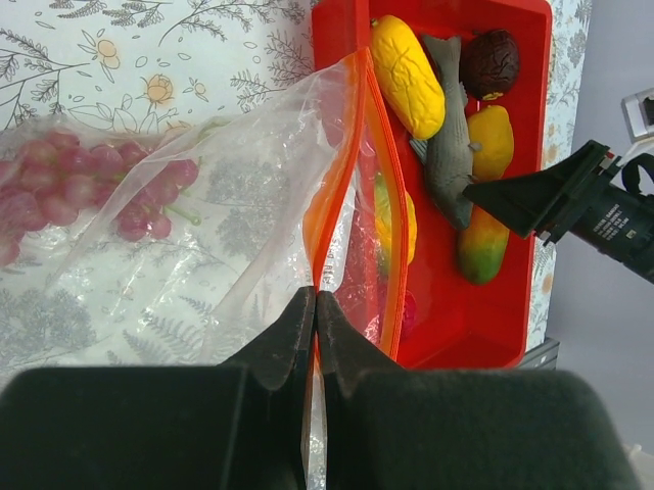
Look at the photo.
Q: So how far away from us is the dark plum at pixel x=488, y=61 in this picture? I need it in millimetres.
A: About 424 millimetres.
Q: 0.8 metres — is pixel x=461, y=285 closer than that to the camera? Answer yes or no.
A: yes
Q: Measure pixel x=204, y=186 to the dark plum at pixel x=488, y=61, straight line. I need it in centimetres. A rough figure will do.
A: Straight line: 33 centimetres.
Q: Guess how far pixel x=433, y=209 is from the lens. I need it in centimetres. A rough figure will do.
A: 48 centimetres or so.
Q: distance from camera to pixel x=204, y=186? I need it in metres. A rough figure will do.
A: Looks like 0.31 metres.
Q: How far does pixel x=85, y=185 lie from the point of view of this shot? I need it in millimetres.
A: Maybe 261 millimetres.
